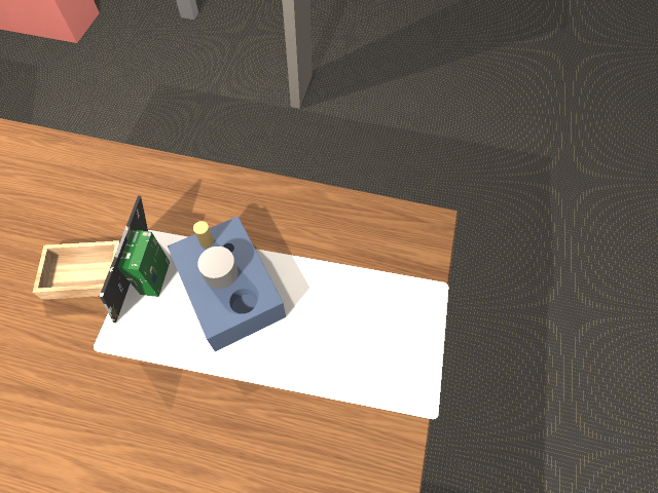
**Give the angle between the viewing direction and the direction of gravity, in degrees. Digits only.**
29

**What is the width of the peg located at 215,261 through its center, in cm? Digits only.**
5.3

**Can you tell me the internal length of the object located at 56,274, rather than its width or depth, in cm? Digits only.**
11.1

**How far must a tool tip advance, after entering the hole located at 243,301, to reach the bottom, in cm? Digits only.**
2.4

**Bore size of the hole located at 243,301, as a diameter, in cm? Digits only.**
4.2

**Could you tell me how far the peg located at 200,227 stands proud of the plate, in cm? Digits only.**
4.4

